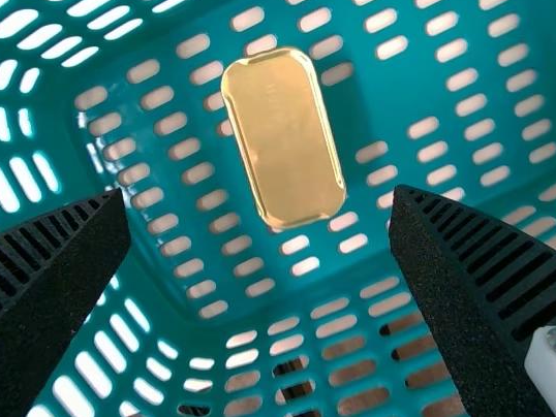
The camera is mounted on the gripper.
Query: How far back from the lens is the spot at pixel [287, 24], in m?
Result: Estimated at 0.247 m.
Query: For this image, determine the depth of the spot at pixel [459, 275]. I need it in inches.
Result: About 3.4 in from the camera.
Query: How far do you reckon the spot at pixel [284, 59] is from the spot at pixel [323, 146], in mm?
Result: Somewhere around 49 mm.
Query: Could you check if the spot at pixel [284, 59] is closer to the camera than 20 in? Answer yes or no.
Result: Yes.
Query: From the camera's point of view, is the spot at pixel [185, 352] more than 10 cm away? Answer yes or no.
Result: Yes.
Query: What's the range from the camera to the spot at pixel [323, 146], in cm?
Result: The camera is 21.2 cm from the spot at pixel [323, 146].
